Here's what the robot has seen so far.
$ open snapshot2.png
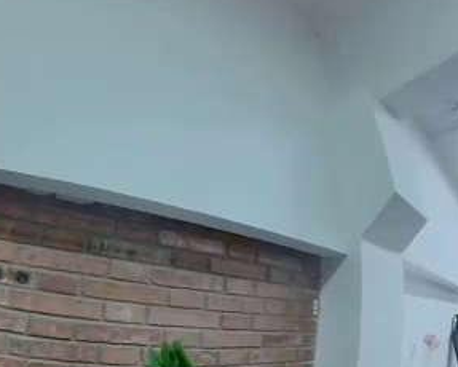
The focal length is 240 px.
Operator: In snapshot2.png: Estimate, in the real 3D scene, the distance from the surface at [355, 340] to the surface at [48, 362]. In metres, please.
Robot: 0.975 metres
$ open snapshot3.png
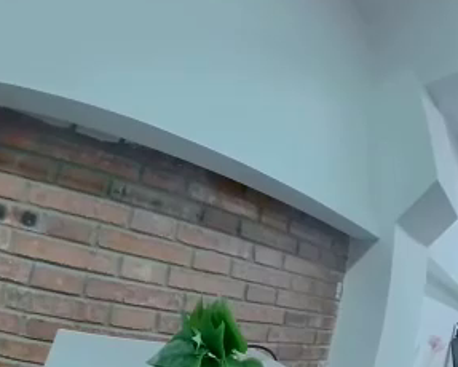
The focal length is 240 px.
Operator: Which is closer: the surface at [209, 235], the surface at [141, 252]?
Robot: the surface at [141, 252]
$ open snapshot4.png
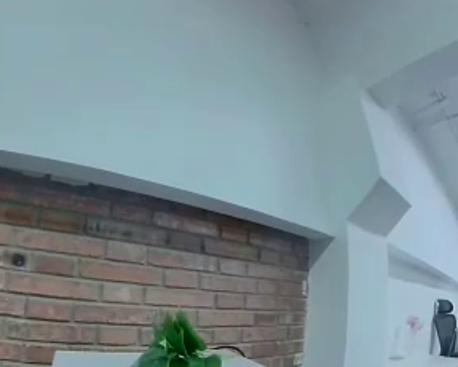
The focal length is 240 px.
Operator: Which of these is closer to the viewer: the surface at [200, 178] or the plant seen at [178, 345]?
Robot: the plant seen at [178, 345]
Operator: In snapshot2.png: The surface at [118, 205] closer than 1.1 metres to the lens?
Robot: yep
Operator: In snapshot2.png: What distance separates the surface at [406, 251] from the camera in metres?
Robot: 1.274 metres
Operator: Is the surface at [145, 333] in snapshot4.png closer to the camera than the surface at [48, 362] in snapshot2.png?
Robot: nope
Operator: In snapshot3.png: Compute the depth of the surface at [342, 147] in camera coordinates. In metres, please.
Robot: 0.801 metres
